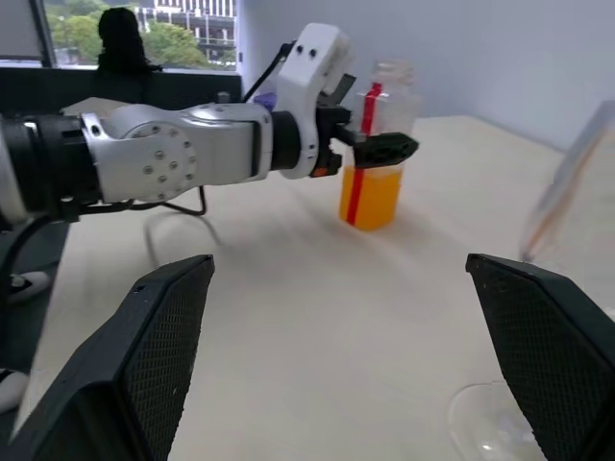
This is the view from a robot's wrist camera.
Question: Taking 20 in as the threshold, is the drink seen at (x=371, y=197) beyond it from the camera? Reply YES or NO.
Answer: NO.

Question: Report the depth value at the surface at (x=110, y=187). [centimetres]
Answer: 24.7 cm.

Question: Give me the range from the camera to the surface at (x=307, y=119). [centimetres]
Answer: 31.1 cm.

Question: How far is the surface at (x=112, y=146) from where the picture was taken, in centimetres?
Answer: 23.8 cm.

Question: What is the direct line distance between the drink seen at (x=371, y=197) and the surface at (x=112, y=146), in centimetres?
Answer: 24.0 cm.

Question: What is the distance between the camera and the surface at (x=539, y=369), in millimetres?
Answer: 73 mm.

